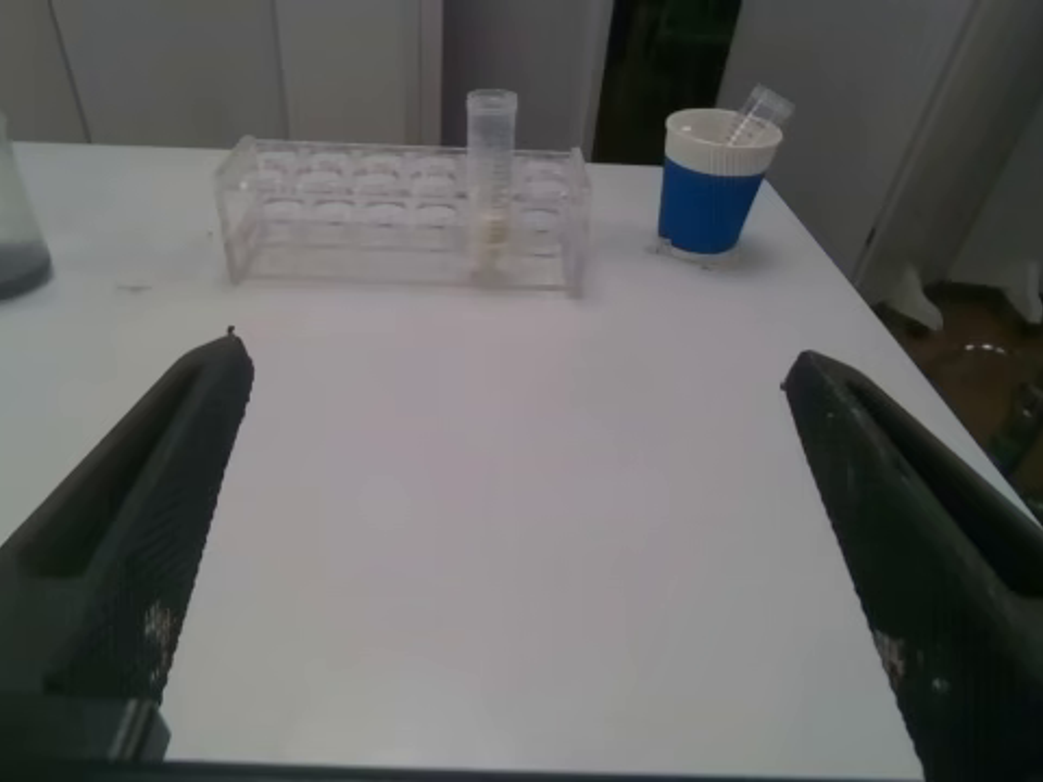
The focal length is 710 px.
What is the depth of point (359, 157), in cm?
49.3
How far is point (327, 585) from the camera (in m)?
0.295
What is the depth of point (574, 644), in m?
0.277
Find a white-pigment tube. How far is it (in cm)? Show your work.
Position in the image: (492, 185)
Edges: (491, 89), (494, 285)
Span in the image = sqrt((494 - 491)^2 + (285 - 89)^2) = 196 px
Physical span ≈ 12.3 cm
Depth = focal length * physical span / span in the image = 710 * 12.3 / 196 = 44.6 cm
